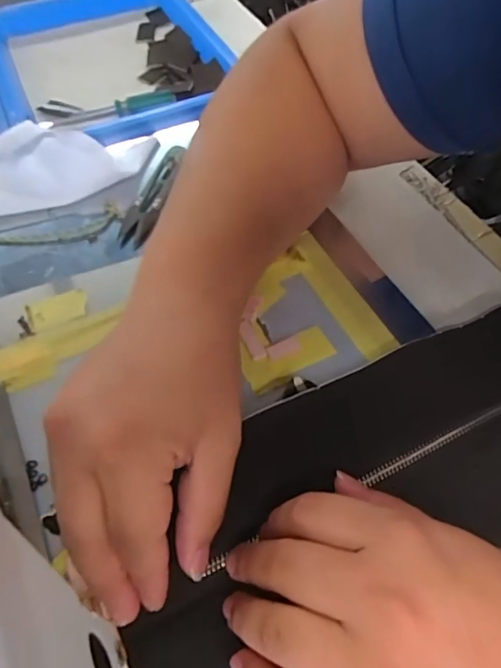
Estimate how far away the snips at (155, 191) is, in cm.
39.1
